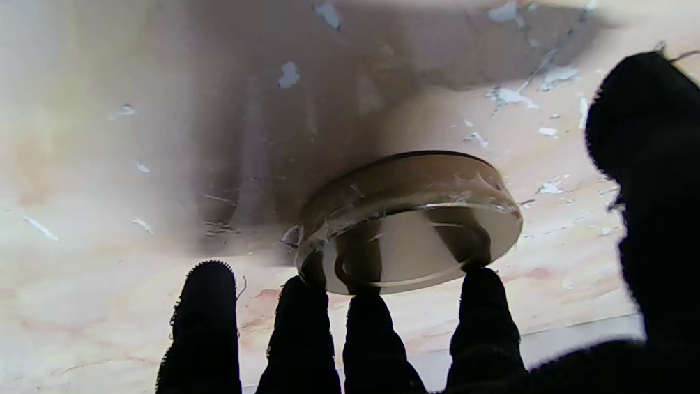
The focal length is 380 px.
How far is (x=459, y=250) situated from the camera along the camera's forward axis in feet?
0.447

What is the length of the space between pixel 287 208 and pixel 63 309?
135 mm

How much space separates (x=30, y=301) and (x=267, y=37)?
0.583ft

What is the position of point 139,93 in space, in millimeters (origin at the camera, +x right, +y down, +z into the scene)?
(-50, -25, 91)

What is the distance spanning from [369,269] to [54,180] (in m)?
0.103

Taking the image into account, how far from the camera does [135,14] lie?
75 millimetres

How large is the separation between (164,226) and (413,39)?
109 millimetres

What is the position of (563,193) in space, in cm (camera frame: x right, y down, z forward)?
(9.5, -0.2, 16.8)

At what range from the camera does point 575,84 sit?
0.361ft

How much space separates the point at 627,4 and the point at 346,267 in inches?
4.34

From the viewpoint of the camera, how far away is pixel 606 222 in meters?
0.206

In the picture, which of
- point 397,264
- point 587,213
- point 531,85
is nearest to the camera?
point 531,85

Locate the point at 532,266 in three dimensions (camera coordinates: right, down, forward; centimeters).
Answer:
(11.9, 4.5, 24.7)

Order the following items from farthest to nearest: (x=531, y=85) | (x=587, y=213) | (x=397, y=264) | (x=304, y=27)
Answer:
1. (x=587, y=213)
2. (x=397, y=264)
3. (x=531, y=85)
4. (x=304, y=27)

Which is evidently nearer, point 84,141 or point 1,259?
point 84,141

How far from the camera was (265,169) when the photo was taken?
0.122 meters

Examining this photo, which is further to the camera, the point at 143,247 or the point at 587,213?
the point at 587,213

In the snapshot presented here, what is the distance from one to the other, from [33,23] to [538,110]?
0.128 m

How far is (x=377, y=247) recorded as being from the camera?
5.03 inches

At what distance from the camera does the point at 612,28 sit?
3.78 inches

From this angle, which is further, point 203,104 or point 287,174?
point 287,174

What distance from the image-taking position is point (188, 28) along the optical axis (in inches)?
3.12

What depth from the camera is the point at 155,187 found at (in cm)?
12.1
